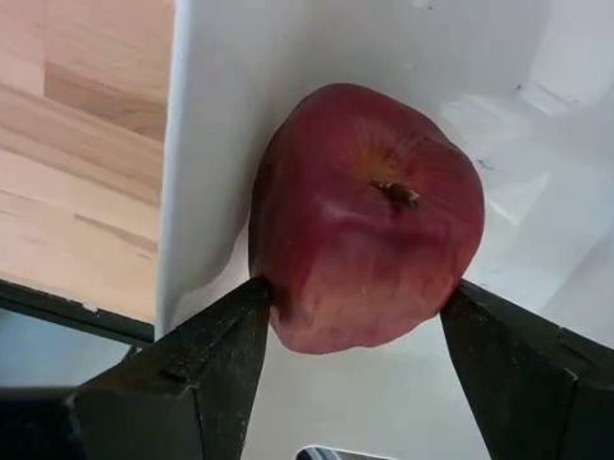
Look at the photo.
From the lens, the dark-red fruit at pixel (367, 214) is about 8cm away.
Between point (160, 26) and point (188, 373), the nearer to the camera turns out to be point (188, 373).
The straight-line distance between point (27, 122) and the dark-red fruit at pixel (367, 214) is 7cm.
